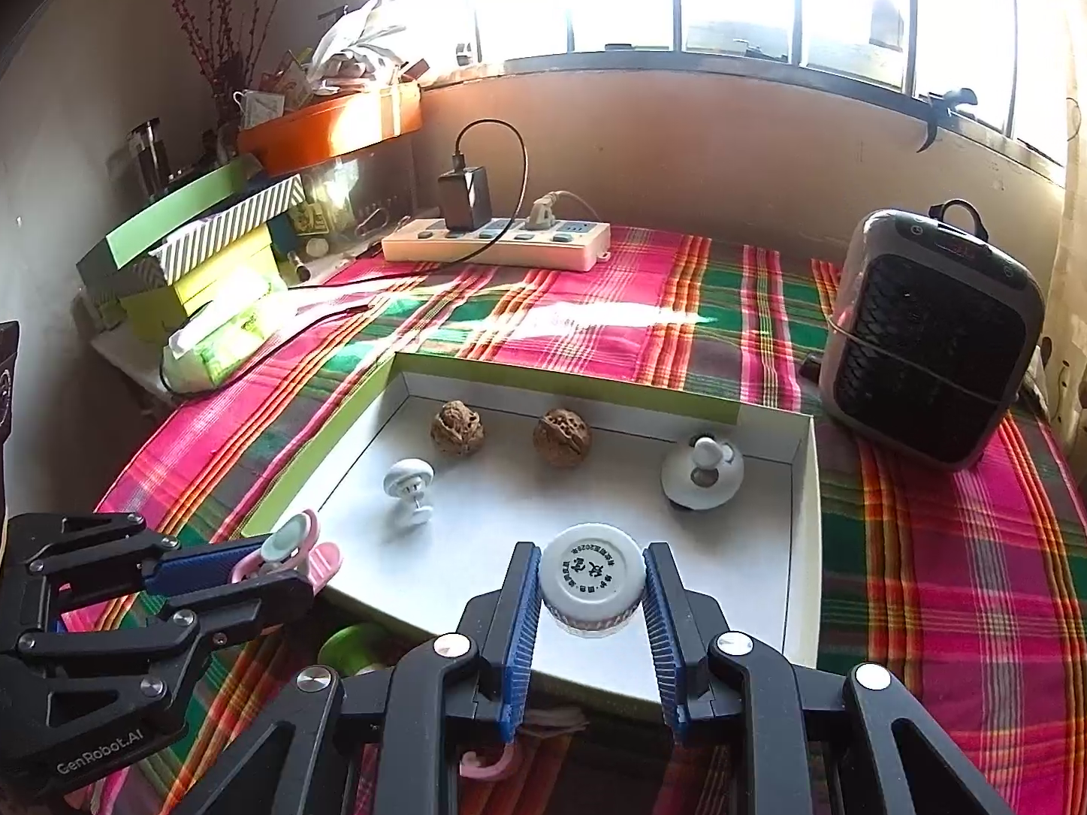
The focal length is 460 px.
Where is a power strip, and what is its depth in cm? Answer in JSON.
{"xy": [506, 247], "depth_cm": 41.5}
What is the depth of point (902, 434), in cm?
21.5
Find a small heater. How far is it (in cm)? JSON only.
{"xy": [932, 339], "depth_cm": 17.8}
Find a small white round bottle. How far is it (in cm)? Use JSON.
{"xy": [592, 581], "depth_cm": 10.7}
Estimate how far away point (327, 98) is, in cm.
37.1
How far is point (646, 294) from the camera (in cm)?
37.3
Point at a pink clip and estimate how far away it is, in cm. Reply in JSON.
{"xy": [294, 542], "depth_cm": 12.8}
